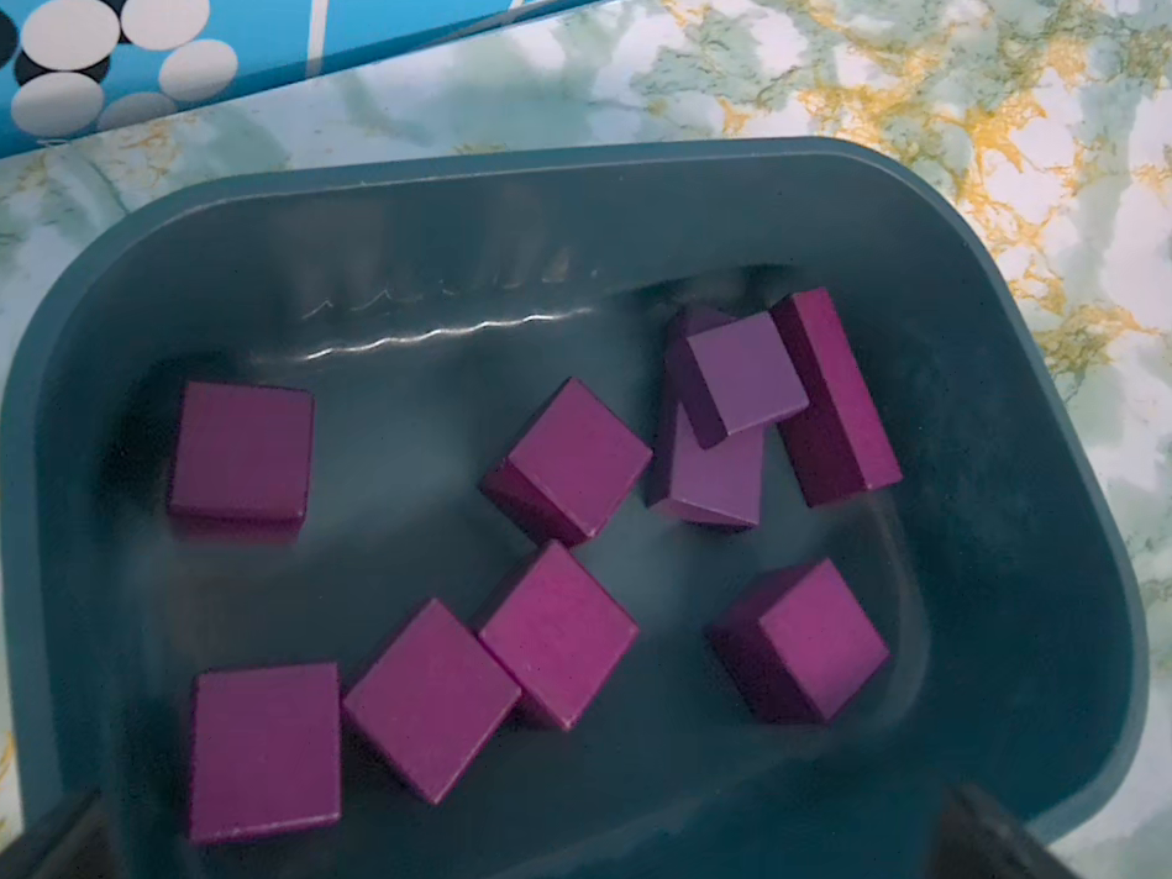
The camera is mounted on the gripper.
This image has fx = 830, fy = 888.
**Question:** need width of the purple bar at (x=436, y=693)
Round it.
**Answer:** 0.03 m.

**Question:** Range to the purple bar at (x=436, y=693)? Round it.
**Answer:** 0.18 m.

